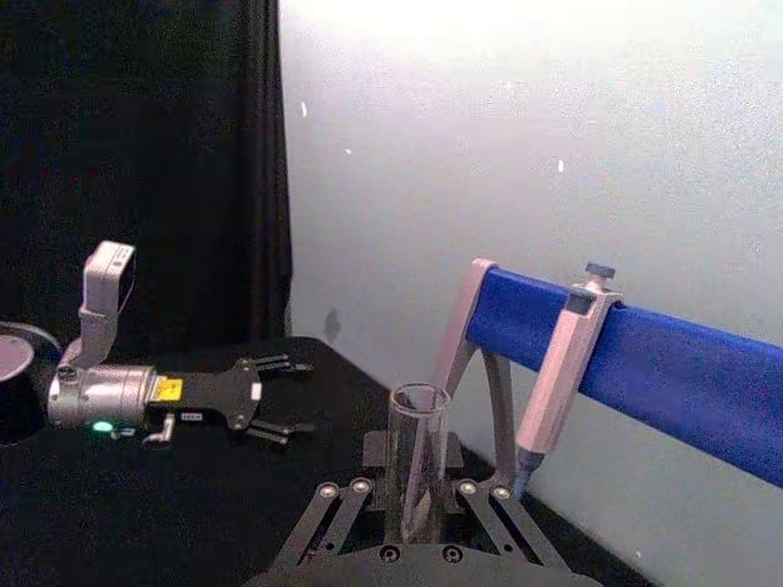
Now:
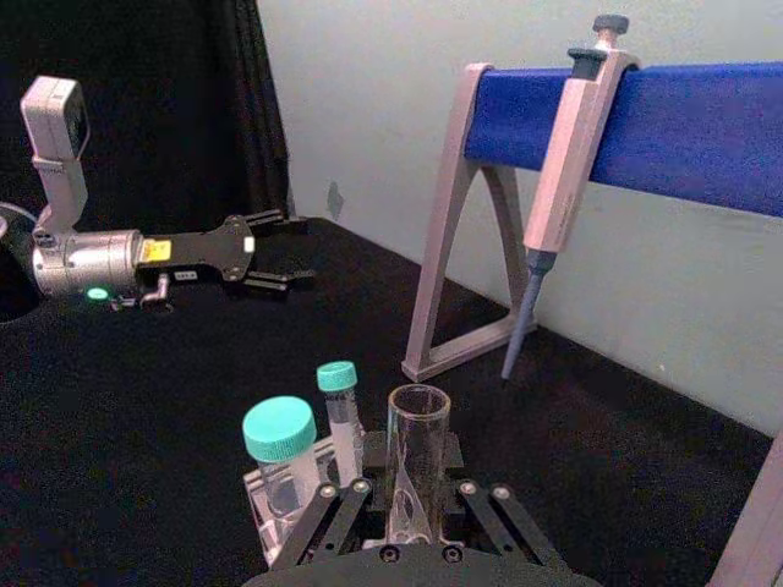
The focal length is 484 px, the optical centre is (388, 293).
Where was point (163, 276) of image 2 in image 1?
[170, 417]
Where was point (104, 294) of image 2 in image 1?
[109, 427]
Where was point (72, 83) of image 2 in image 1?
[131, 250]
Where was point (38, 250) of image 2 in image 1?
[57, 381]
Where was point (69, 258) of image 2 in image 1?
[84, 392]
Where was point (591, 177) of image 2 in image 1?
[579, 390]
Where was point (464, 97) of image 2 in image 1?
[470, 286]
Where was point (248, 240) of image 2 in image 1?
[256, 386]
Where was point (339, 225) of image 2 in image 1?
[334, 350]
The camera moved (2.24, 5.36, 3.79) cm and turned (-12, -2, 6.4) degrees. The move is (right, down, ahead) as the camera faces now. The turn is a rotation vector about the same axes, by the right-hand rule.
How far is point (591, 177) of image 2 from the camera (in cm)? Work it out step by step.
In image 1: (579, 390)
Lens distortion: small
Corrected for the turn = (579, 390) rotated by (12, 2, -6.4) degrees = (600, 266)
Parallax in y = 266 − 177 = 89 px
Pixels from centre = 266 − 293 = -27 px
Depth = (focal length × move down − pixels from centre × move ahead) ÷ parallax = (484 × 5.36 − (-27) × 3.79) ÷ 89 = (2594.24 − (-102.33)) ÷ 89 = 2696.57 ÷ 89 = 30.3 cm
